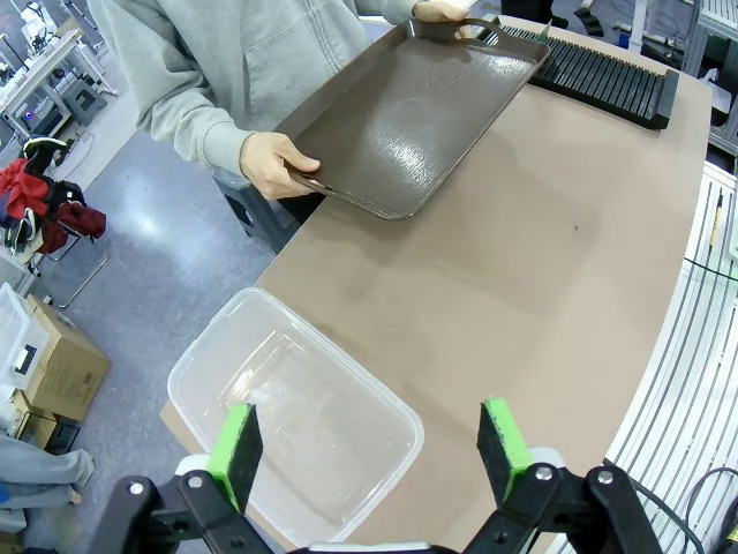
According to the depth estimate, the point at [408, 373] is fifty-five centimetres from the camera.
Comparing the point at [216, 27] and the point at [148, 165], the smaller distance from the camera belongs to the point at [216, 27].
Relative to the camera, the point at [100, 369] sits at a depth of one hundred seventy centimetres.
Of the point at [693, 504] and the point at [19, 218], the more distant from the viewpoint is the point at [19, 218].
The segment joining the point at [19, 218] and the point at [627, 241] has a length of two hundred thirty-four centimetres.
